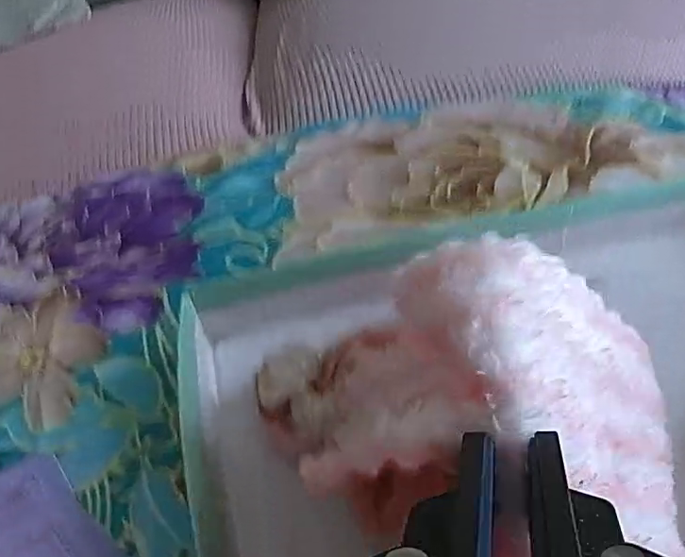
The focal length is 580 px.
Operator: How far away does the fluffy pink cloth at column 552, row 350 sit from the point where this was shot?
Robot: The z-distance from the camera to the fluffy pink cloth at column 552, row 350 is 13.0 cm.
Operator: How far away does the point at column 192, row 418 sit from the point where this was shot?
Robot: The z-distance from the camera to the point at column 192, row 418 is 18.7 cm.
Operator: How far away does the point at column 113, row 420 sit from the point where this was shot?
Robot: The z-distance from the camera to the point at column 113, row 420 is 22.5 cm.
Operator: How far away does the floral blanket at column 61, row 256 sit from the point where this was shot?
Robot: The z-distance from the camera to the floral blanket at column 61, row 256 is 31.0 cm.
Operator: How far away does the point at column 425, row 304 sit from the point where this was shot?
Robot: The z-distance from the camera to the point at column 425, row 304 is 14.3 cm.
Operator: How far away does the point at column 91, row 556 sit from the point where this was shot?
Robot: The z-distance from the camera to the point at column 91, row 556 is 17.3 cm.
